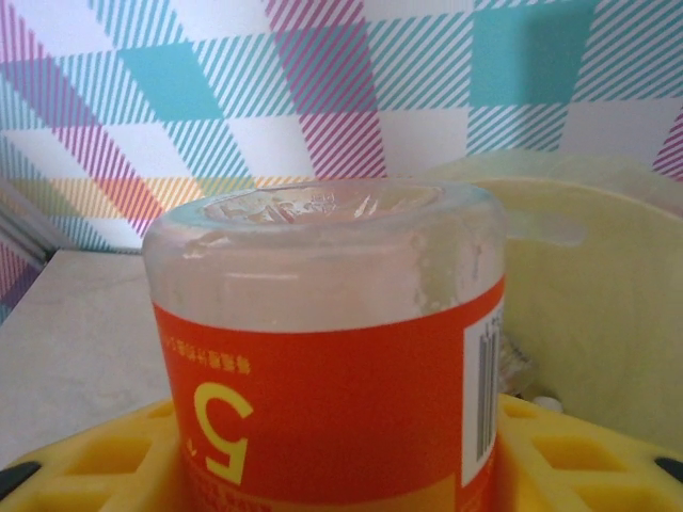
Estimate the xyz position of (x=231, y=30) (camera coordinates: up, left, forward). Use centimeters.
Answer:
(20.9, 9.7, 38.3)

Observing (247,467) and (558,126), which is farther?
(558,126)

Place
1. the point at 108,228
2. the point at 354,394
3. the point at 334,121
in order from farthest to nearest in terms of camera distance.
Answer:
1. the point at 108,228
2. the point at 334,121
3. the point at 354,394

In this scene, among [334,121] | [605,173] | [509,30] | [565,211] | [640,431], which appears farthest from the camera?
[334,121]

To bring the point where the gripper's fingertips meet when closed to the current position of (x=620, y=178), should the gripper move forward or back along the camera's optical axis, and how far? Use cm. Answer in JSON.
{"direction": "forward", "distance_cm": 15.1}

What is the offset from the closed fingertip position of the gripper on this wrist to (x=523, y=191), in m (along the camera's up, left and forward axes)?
(0.078, -0.119, 0.177)

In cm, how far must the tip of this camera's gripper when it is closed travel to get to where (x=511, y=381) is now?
35.1

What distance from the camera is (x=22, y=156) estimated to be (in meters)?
0.604

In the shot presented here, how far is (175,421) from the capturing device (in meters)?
0.076

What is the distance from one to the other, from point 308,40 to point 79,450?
1.256ft

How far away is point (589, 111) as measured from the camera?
1.227ft

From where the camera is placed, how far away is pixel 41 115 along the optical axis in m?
0.528

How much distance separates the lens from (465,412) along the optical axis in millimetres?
63

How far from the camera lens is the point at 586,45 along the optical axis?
0.331 meters

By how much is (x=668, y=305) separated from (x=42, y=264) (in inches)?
37.90

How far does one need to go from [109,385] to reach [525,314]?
0.548 meters

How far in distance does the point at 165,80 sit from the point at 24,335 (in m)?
0.507

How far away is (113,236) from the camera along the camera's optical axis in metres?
0.728

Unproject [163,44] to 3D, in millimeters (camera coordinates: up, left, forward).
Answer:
(210, 170, 409)

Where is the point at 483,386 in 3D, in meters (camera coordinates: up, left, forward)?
(-0.020, -0.023, 0.065)

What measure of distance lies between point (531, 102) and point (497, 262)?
0.379 metres

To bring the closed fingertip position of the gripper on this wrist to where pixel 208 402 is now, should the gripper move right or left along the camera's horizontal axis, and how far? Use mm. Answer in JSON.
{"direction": "left", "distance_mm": 20}

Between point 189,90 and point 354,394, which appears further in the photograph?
point 189,90

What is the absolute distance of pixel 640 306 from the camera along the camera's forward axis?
0.274 meters

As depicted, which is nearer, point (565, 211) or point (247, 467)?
point (247, 467)

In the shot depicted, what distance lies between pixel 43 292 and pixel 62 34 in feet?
1.568

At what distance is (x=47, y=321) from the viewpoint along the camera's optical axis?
0.682 metres
